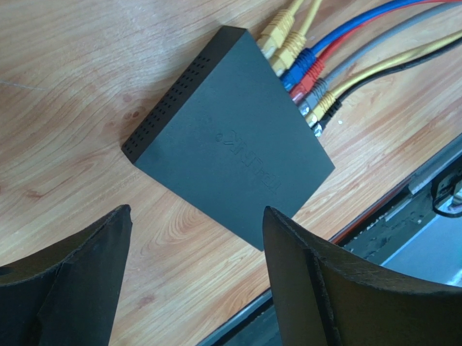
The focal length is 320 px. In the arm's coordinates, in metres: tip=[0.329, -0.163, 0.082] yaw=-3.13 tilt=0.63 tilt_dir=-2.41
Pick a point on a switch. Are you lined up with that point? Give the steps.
Switch: at (233, 135)
Spot straight below the gripper: (157, 172)
Gap right in the image ≈ 0.053 m
Gap up in the image ≈ 0.014 m
Image right, in the arm's axes = (cos(yaw), sin(yaw)) = (cos(-3.13), sin(-3.13)) = (-1.000, -0.012)
Image up, in the arm's axes = (-sin(yaw), cos(yaw)) = (0.012, -1.000)
Move = gap right × image right + gap up × image up = 0.053 × (-1.000, -0.012) + 0.014 × (0.012, -1.000) = (-0.053, -0.015) m
Target = tip + move = (0.329, -0.163) + (-0.053, -0.015) = (0.276, -0.178) m
Length of the move = √((-0.053)² + (-0.015)²) = 0.055 m
Lined up (within 0.02 m)? 0.055 ≥ 0.02, so no
